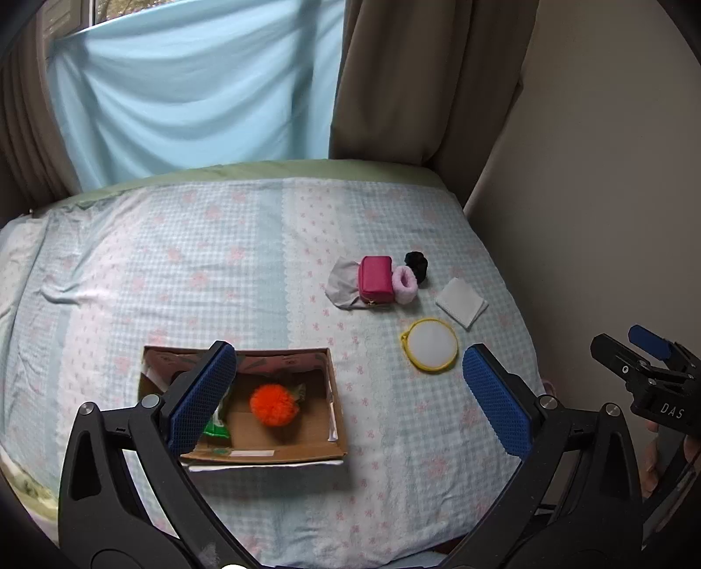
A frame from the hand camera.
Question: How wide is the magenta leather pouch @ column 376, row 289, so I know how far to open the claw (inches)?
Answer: around 2.7 inches

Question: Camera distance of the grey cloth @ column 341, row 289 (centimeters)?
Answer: around 56.4 centimeters

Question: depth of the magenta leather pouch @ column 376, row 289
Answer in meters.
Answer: around 0.531 meters

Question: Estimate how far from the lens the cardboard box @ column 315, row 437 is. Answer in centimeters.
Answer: around 38.3 centimeters

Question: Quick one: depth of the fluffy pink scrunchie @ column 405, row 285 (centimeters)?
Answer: around 55.7 centimeters

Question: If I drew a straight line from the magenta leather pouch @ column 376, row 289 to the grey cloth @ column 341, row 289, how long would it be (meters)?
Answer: around 0.076 meters

